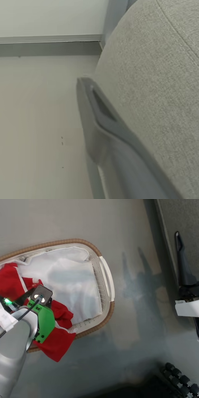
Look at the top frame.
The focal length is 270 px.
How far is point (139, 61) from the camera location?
0.305 metres

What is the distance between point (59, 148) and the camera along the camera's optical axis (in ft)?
1.885

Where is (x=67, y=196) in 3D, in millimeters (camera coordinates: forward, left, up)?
(510, 57, -177)

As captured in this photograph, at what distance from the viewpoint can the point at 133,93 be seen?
30.0cm

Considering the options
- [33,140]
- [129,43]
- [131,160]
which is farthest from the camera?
[33,140]

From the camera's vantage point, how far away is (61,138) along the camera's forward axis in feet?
1.938

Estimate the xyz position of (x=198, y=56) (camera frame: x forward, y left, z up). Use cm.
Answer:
(26.0, -8.1, 3.7)

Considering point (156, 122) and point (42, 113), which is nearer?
point (156, 122)

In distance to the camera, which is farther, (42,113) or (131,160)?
(42,113)

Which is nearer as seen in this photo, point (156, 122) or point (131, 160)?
point (131, 160)

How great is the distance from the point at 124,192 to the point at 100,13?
0.645 meters

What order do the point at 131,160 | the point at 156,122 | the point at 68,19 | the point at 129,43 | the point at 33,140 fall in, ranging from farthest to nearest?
the point at 68,19 → the point at 33,140 → the point at 129,43 → the point at 156,122 → the point at 131,160

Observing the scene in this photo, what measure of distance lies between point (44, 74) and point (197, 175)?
21.76 inches

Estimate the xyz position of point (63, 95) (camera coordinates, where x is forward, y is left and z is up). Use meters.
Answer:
(0.678, 0.088, 0.011)

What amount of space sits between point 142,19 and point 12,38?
432 millimetres

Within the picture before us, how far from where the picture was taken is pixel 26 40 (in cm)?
67.9

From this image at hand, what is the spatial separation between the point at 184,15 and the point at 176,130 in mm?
122

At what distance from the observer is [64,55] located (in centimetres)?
77.9

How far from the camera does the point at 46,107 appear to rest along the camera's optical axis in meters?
0.641

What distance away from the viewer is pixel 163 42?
0.955 feet

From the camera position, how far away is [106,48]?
401 millimetres

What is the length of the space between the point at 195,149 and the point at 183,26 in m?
0.124

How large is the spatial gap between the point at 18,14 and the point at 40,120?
264mm
